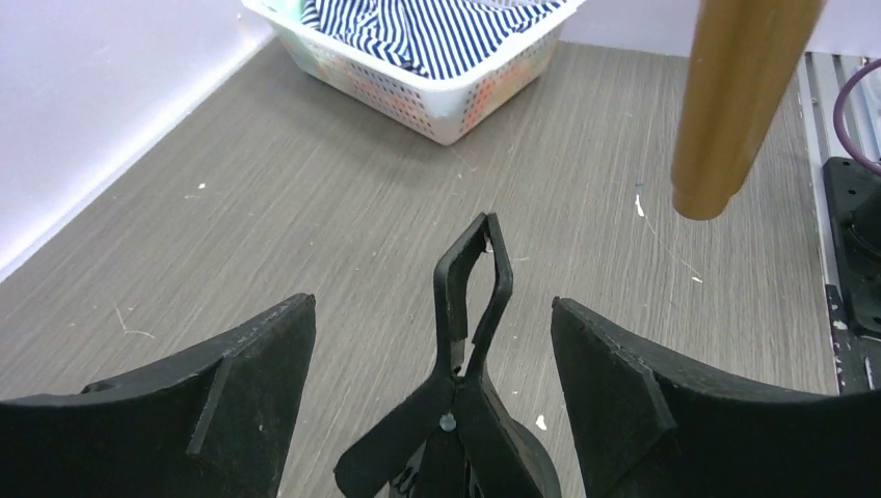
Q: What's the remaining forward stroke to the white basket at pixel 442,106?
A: 29.5 centimetres
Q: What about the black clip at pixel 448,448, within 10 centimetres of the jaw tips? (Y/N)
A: Y
